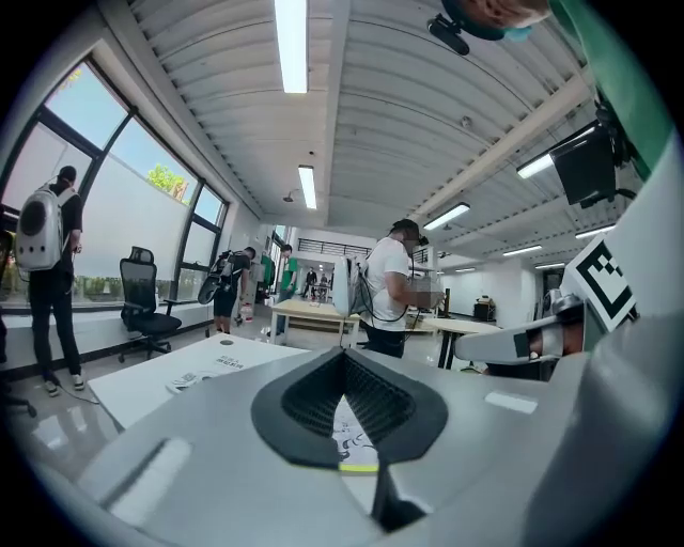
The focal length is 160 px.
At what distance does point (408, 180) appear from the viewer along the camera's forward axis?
7.371 ft

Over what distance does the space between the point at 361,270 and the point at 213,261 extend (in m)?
3.212

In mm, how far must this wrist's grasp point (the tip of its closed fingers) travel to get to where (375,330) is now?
976

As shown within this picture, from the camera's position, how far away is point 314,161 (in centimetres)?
213.1

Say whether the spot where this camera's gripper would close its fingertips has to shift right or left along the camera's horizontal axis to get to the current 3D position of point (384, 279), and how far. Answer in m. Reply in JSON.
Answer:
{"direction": "right", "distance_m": 0.269}

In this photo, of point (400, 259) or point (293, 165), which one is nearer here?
point (400, 259)

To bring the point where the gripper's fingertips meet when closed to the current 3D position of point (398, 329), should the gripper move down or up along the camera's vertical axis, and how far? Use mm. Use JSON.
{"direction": "down", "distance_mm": 320}

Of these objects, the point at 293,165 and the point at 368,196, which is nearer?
the point at 293,165

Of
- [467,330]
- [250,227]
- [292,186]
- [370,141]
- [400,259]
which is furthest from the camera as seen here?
[250,227]

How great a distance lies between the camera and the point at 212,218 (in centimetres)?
262.6

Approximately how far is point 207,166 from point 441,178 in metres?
3.618

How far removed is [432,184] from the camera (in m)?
2.207

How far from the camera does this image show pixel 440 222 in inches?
106.97

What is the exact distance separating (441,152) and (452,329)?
2.114 metres

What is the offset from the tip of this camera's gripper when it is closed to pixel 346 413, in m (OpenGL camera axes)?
(0.009, -0.265, -0.178)

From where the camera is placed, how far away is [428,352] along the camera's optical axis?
2648mm

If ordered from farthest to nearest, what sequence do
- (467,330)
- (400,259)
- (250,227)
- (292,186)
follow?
(250,227) > (292,186) > (467,330) > (400,259)

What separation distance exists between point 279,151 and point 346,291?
2255mm

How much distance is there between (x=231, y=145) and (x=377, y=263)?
2656 mm

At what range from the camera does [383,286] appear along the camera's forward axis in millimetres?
984

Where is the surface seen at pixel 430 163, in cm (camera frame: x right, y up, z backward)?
(125.6, 147.8, -180.9)

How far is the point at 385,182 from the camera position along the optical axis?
2.426 meters

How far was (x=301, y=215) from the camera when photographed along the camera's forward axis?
13.781ft

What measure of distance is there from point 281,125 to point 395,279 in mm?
2145

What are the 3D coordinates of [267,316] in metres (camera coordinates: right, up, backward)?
(-1.812, -1.171, -3.815)

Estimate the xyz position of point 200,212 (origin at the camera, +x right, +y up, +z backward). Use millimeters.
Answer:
(-2482, 1054, -2261)

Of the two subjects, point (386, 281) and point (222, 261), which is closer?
point (386, 281)
